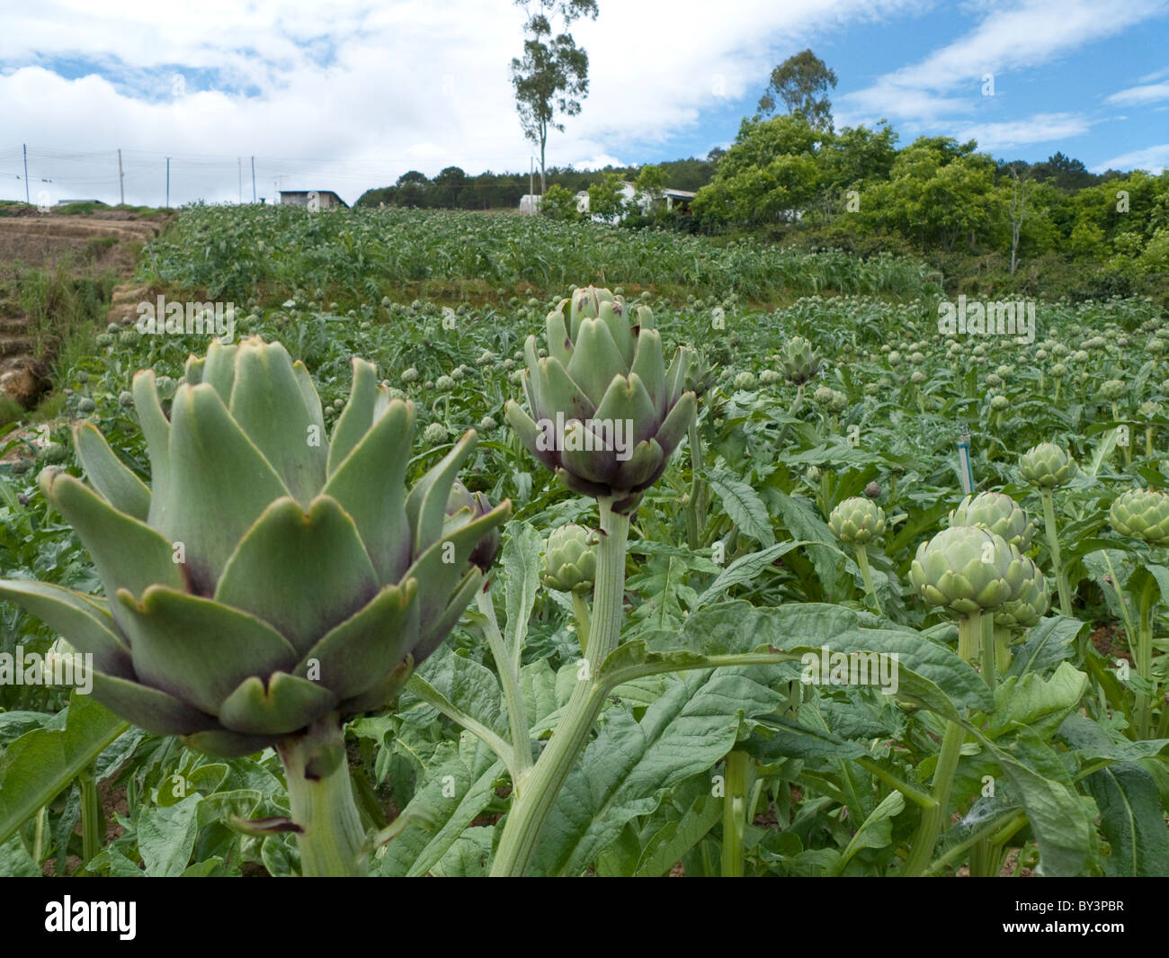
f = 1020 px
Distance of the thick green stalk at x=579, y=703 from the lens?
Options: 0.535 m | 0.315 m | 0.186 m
0.535 m
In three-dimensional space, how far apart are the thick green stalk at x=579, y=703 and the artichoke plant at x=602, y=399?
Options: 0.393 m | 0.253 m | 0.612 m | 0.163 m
0.163 m
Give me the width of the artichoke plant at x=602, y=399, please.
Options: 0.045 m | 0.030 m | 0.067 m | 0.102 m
0.102 m
